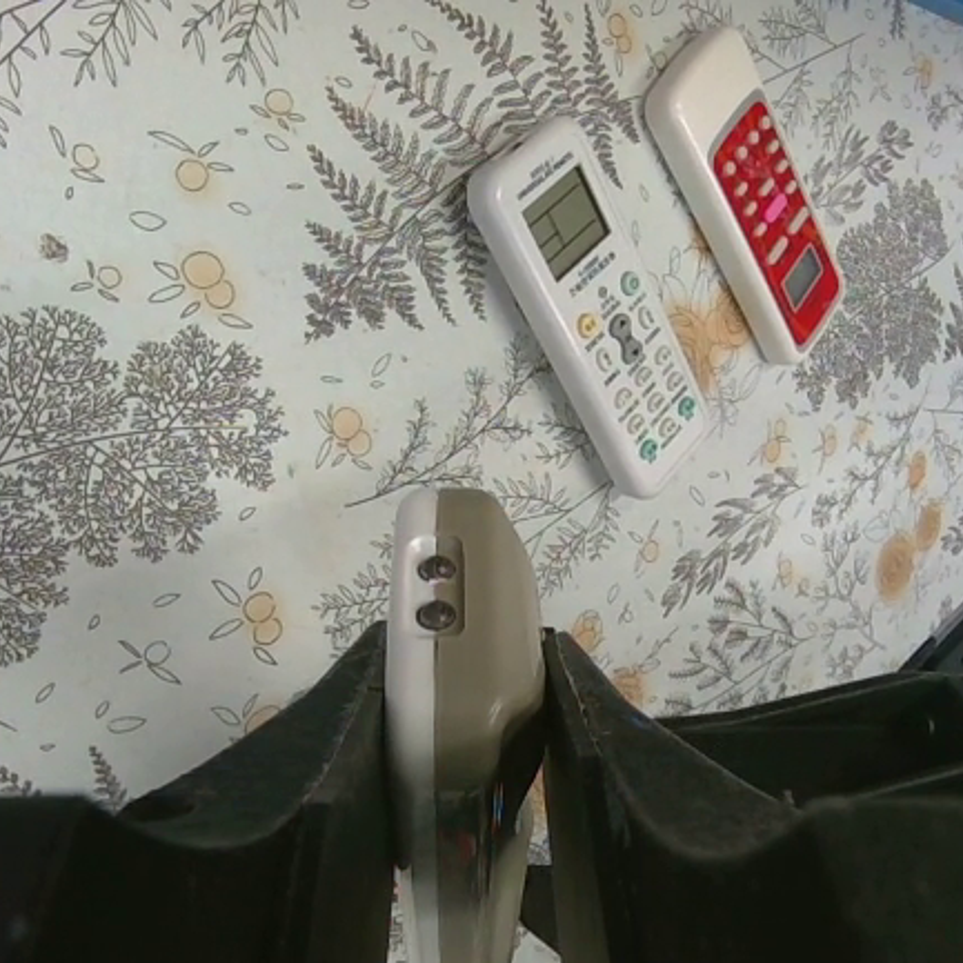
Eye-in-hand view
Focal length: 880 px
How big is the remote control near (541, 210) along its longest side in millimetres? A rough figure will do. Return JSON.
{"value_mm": 128}
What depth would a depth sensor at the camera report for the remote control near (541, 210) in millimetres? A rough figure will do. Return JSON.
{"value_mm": 276}
